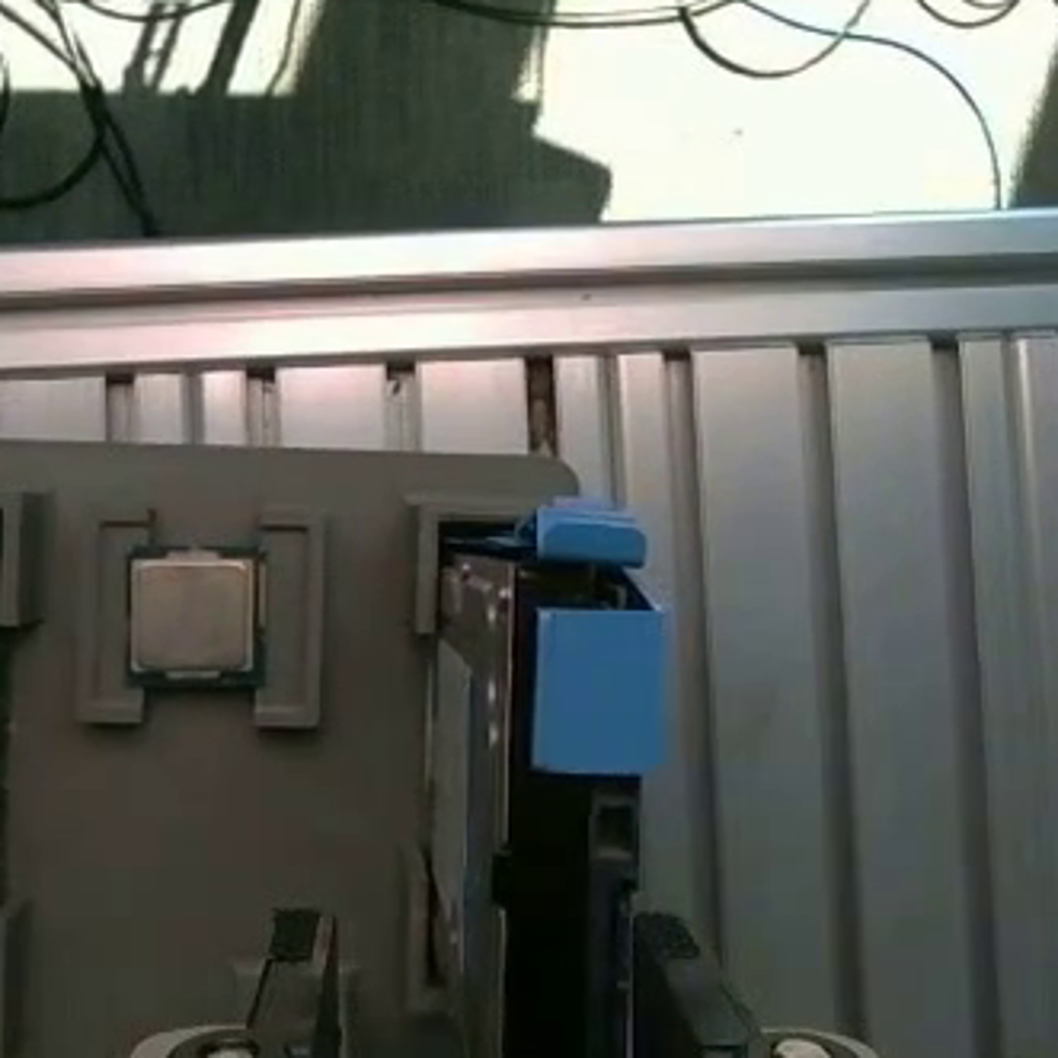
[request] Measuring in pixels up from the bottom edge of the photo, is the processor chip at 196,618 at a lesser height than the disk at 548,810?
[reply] no
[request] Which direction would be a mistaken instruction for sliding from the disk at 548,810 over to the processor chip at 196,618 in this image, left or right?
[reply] right
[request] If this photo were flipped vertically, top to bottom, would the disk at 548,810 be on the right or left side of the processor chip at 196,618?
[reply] right
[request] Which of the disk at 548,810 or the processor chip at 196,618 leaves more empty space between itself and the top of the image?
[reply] the disk
